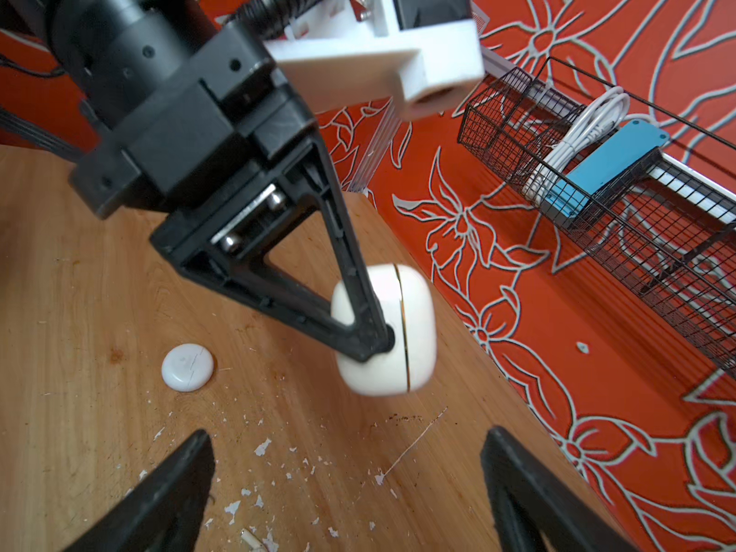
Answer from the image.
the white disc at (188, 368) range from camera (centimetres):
31.5
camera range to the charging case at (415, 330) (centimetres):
13.2
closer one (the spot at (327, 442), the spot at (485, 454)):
spot at (485, 454)
